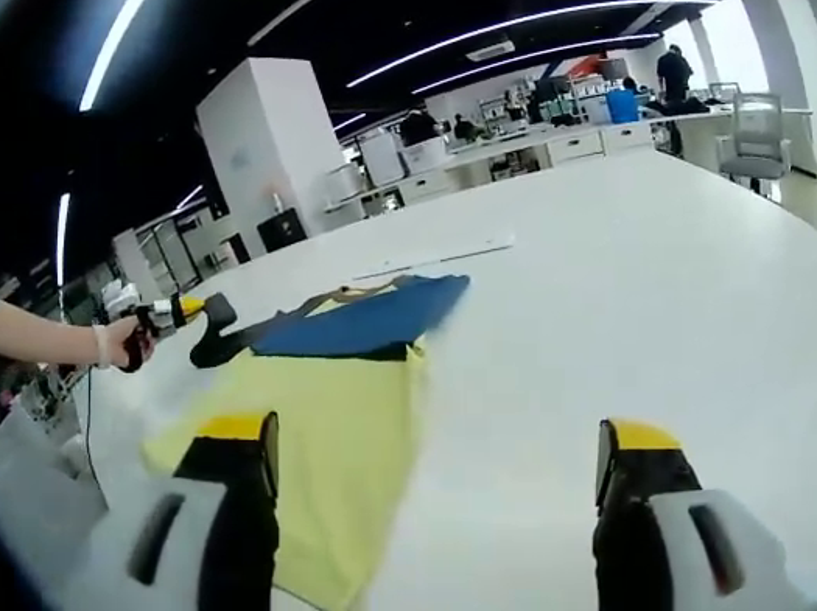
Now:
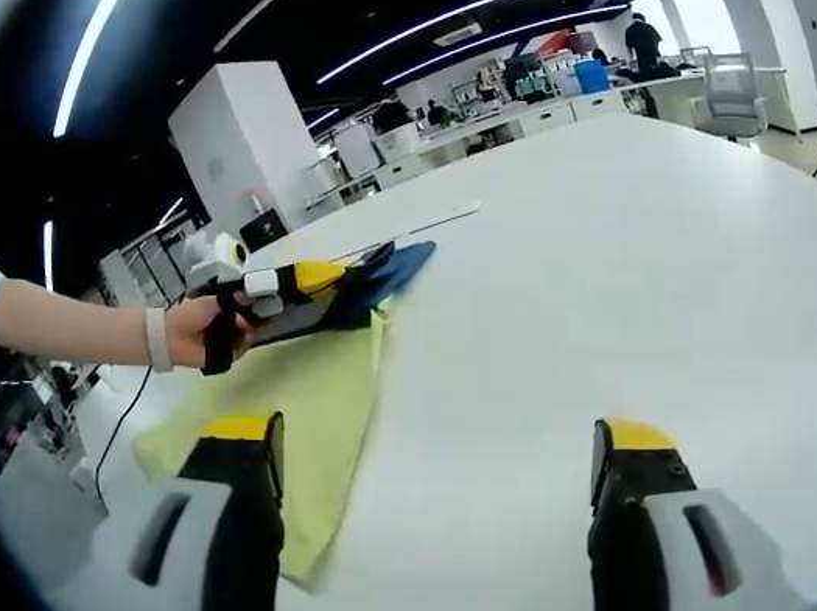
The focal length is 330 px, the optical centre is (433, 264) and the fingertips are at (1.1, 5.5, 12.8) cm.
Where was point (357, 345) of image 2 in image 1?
[390, 376]
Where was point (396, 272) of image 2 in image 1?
[430, 305]
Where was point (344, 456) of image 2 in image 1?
[383, 486]
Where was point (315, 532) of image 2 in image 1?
[354, 574]
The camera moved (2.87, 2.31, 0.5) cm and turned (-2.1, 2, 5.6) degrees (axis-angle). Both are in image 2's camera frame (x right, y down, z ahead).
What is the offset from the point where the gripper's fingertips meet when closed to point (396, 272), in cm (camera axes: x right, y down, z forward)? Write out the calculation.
Match in image 1: (430, 305)
Lens distortion: small
Without the rotation = (430, 305) rotated by (2.1, -2, -5.6) degrees = (422, 293)
Disparity in x = 422 - 396 = 26 px
Pixels from centre = 422 - 433 = -11 px
Depth = (focal length * move right - pixels from centre * move ahead) / disparity = (330 * 2.87 - (-11) * 0.5) / 26 = (947.1 - (-5.5)) / 26 = 952.6 / 26 = 36.6 cm
Right of the camera = (x - centre x) * depth / focal length = (396 - 433) * 36.6 / 330 = -4.1 cm
Down from the camera = (y - centre y) * depth / focal length = (272 - 264) * 36.6 / 330 = 0.9 cm
Offset = (right, down, depth) - fingertips = (-4.1, 0.9, 36.6) - (1.1, 5.5, 12.8) = (-5.2, -4.6, 23.8) cm
Is that point where the fingertips would close? no
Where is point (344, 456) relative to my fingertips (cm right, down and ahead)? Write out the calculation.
Match in image 1: (383, 486)
Lens distortion: too large to triangulate
Depth ~ 16.4 cm
Right of the camera ~ -5.2 cm
Down from the camera ~ 11.2 cm
Offset = (right, down, depth) - fingertips = (-5.2, 11.2, 16.4) - (1.1, 5.5, 12.8) = (-6.3, 5.7, 3.6) cm
Is that point where the fingertips would close? no
